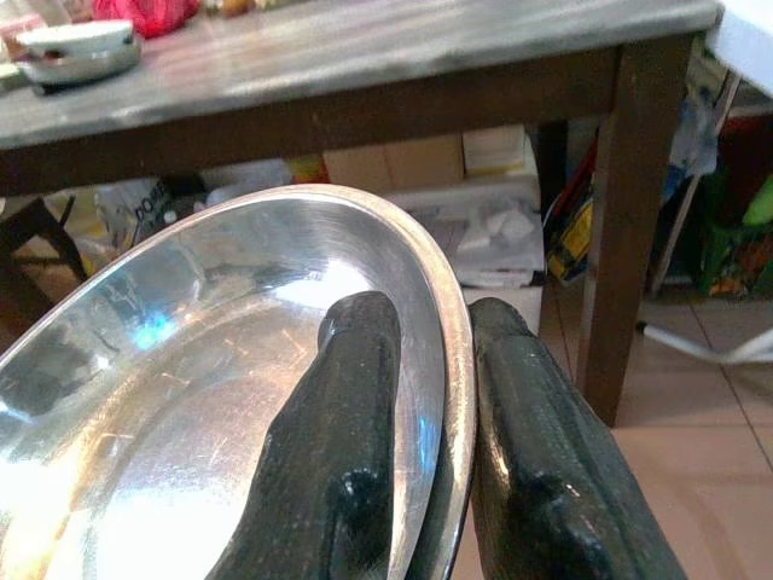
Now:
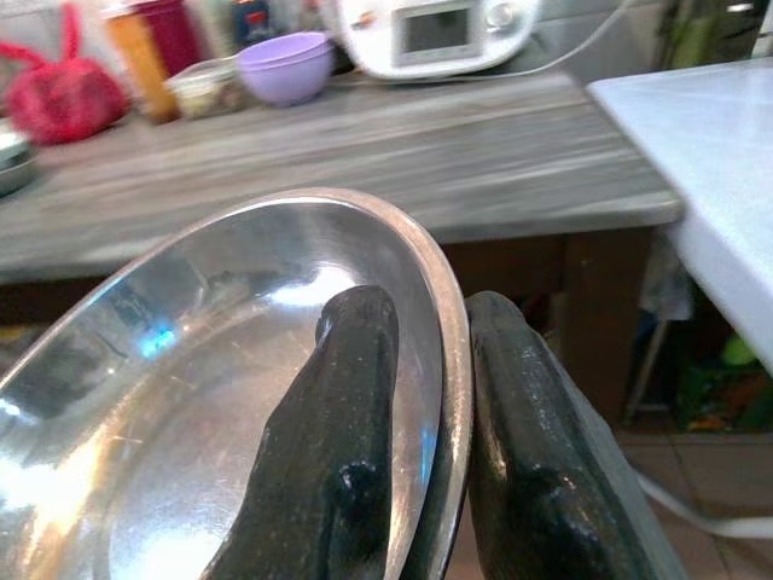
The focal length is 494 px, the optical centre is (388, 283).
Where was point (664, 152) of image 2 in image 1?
out of view
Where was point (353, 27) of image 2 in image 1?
out of view
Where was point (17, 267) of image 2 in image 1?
[175, 104]
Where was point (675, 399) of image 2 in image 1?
[698, 265]
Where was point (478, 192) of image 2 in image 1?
[549, 20]
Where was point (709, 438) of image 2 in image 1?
[727, 302]
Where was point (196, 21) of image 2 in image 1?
out of view
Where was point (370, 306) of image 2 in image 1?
on the gripper
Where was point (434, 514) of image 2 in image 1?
on the gripper
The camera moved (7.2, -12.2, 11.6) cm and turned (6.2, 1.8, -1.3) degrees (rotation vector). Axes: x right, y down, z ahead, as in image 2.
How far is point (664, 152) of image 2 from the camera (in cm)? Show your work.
Match in image 1: out of view, so can't triangulate
Depth ≈ 37.0 cm
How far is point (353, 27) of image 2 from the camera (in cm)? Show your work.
Match in image 1: out of view, so can't triangulate
Depth ≈ 66.5 cm
